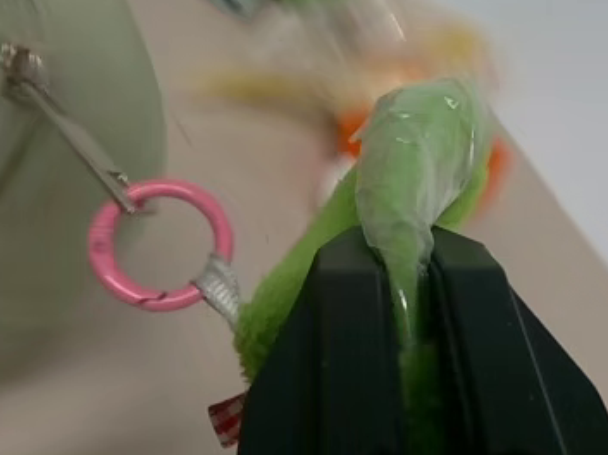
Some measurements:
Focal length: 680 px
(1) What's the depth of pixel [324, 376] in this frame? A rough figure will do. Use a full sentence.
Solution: The distance between the lens and pixel [324, 376] is 6 centimeters.
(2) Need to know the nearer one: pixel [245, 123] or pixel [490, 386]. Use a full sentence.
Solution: Weighing pixel [245, 123] against pixel [490, 386] for camera distance, the nearer is pixel [490, 386].
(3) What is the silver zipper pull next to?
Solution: The silver zipper pull is next to the pink ring, which appears hooked to it.
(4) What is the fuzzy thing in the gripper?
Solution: It is a green plush keychain.
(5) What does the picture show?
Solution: A dark gripper holds a green plush keychain with a pink ring near a pale green item with a zipper pull, with blurry colorful objects in the background.
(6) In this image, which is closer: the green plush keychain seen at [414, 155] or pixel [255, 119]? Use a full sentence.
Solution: Weighing the green plush keychain seen at [414, 155] against pixel [255, 119] for camera distance, the nearer is the green plush keychain seen at [414, 155].
